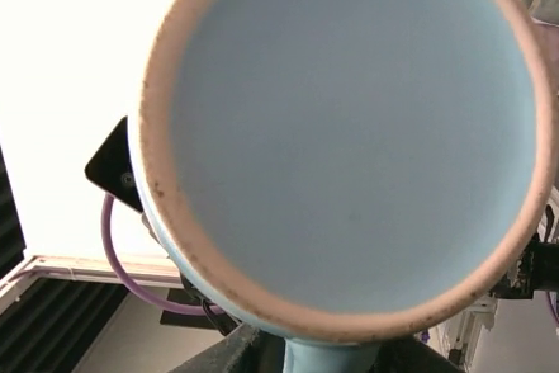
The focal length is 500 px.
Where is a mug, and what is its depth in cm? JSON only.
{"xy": [344, 123], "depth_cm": 7.0}
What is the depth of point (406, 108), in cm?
7.1
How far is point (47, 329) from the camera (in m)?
3.031
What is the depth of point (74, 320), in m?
3.249
